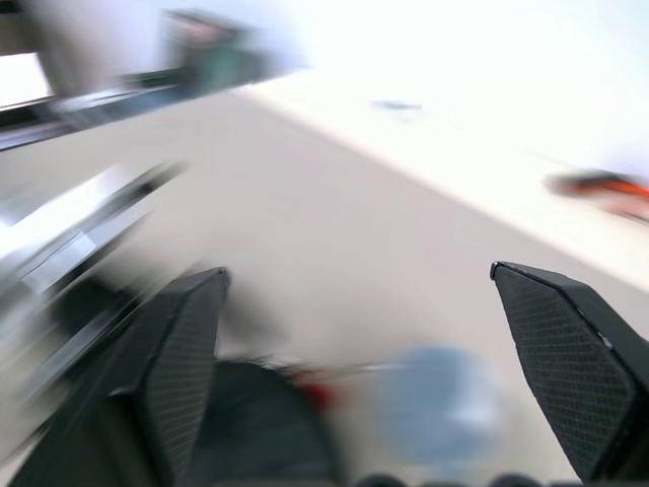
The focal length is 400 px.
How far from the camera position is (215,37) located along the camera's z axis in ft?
3.04

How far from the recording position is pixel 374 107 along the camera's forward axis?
0.73m

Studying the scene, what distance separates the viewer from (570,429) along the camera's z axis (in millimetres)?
73

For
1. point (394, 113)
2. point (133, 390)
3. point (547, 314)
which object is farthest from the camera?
point (394, 113)

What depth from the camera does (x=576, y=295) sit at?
0.247 ft

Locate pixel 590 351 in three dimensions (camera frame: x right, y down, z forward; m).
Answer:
(0.046, 0.019, 0.068)

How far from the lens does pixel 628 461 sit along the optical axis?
6.2 centimetres

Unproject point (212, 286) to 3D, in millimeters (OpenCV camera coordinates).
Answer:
(-25, 10, 93)

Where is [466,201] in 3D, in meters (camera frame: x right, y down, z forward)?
(0.181, -0.051, 0.490)

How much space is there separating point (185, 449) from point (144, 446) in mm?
12

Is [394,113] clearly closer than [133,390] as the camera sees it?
No

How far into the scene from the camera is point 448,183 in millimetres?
524

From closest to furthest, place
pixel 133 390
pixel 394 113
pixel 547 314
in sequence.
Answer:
pixel 133 390
pixel 547 314
pixel 394 113

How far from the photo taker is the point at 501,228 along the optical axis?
0.45 m

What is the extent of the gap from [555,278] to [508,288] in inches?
0.67

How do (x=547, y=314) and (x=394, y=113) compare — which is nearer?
(x=547, y=314)

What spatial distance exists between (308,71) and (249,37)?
0.17m

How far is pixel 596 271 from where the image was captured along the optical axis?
396mm

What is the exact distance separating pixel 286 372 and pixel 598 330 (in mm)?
248

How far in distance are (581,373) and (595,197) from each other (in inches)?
20.90

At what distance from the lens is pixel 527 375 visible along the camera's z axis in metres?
0.09

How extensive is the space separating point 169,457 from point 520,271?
8.3 cm
